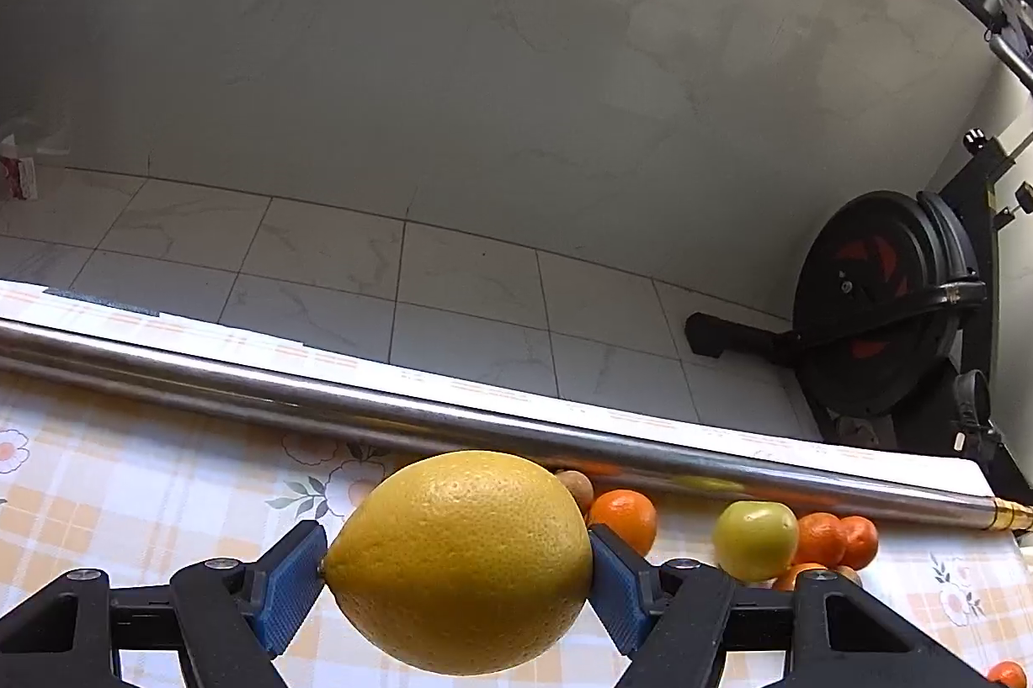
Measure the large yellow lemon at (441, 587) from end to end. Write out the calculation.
Real span ≈ 5.3 cm
Opposite edges: (381, 648), (554, 476)
Apparent span = √((554 − 381)² + (648 − 476)²) = 244 px
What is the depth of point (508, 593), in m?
0.118
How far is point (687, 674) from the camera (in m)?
0.067
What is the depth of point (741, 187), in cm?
123.7
